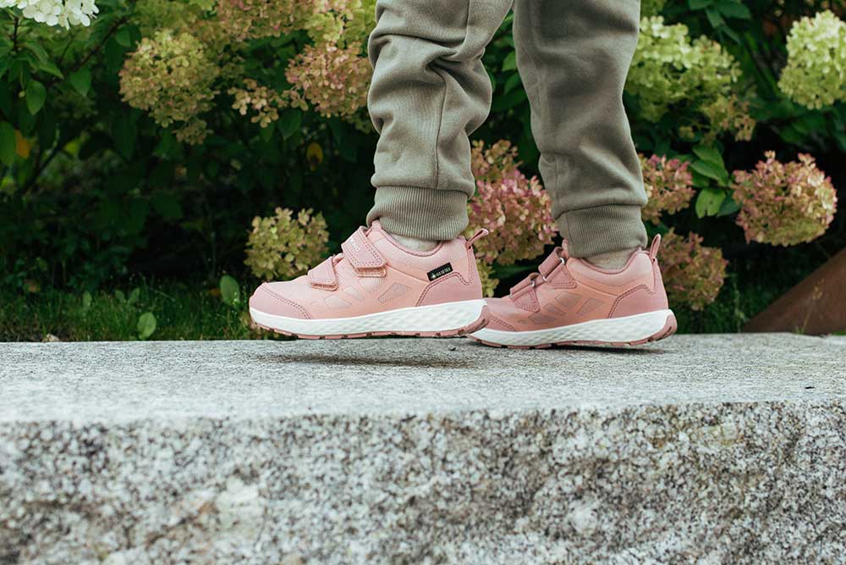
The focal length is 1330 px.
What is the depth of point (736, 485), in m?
1.01
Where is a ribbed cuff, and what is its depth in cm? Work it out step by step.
Position in the image: (420, 212)
Endpoints: (372, 207), (466, 217)
Size in pixels = √((466 - 372)² + (217 - 207)²) = 95 px
Real size ≈ 8.3 cm
Distance from the camera = focal length × real size / size in pixels = 1330 × 8.3 / 95 = 116.2 cm
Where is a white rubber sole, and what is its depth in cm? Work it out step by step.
Position in the image: (385, 322)
Endpoints: (256, 324), (486, 318)
Size in pixels = √((486 - 256)² + (324 - 318)²) = 230 px
Real size ≈ 20.2 cm
Distance from the camera = focal length × real size / size in pixels = 1330 × 20.2 / 230 = 116.8 cm
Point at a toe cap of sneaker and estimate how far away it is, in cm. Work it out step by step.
Position in the image: (276, 301)
Endpoints: (253, 293), (310, 316)
Size in pixels = √((310 - 253)² + (316 - 293)²) = 61 px
Real size ≈ 5.5 cm
Distance from the camera = focal length × real size / size in pixels = 1330 × 5.5 / 61 = 119.9 cm
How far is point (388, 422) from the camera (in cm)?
94.8
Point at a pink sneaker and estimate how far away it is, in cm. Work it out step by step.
Position in the image: (378, 291)
Endpoints: (249, 305), (480, 281)
Size in pixels = √((480 - 249)² + (305 - 281)²) = 232 px
Real size ≈ 20.4 cm
Distance from the camera = focal length × real size / size in pixels = 1330 × 20.4 / 232 = 116.9 cm
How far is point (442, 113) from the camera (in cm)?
116.0
